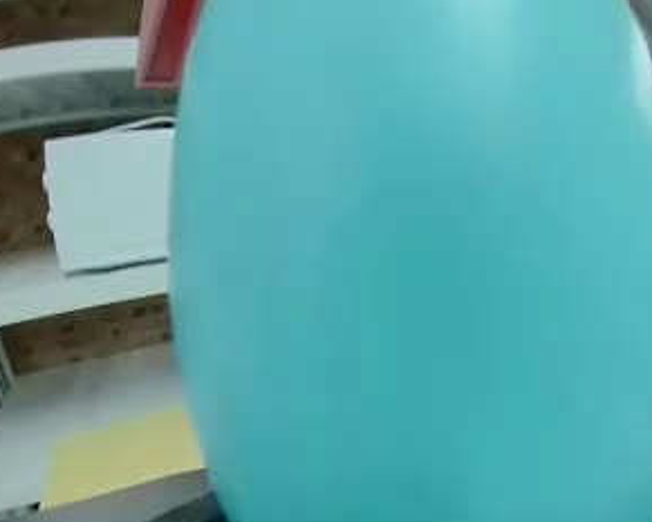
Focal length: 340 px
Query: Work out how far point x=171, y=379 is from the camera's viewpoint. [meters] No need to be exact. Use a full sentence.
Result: Point x=171, y=379 lies at roughly 1.10 m from the camera.
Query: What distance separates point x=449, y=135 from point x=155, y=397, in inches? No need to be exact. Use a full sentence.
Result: Between point x=449, y=135 and point x=155, y=397, the distance is 46 in.
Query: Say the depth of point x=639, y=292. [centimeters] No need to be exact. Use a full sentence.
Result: Looking through the camera, point x=639, y=292 is about 4 cm away.
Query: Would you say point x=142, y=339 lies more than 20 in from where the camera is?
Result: yes
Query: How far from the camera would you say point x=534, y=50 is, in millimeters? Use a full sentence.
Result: Along the camera's viewing axis, point x=534, y=50 is 42 mm out.
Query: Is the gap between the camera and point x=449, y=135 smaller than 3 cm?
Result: no
